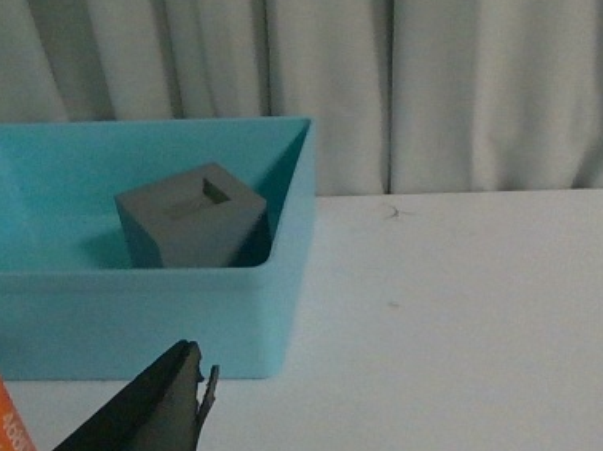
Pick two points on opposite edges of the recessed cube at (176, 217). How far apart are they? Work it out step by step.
Real span ≈ 11.4 cm
Edge pixels: (121, 221), (264, 213)
Span in the image = √((264 − 121)² + (221 − 213)²) = 143 px
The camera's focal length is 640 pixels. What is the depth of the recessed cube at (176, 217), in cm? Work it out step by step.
Depth = focal length × real span / span in the image = 640 × 11.4 / 143 = 51.0 cm
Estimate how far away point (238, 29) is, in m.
0.57
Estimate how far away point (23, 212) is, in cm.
63.7
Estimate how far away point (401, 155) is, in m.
0.64
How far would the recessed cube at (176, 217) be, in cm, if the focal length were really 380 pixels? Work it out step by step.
Depth = focal length × real span / span in the image = 380 × 11.4 / 143 = 30.3 cm
